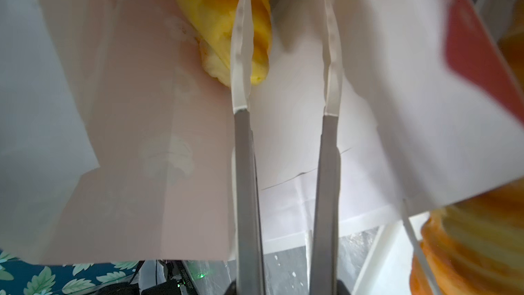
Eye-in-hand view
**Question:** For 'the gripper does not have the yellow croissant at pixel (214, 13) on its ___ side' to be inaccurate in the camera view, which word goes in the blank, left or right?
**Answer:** left

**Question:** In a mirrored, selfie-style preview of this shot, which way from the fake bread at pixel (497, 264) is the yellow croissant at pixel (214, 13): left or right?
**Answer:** right

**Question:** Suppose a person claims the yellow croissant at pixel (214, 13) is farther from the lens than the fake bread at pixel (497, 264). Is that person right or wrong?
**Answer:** right

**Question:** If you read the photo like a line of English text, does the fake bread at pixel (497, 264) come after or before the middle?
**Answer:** after

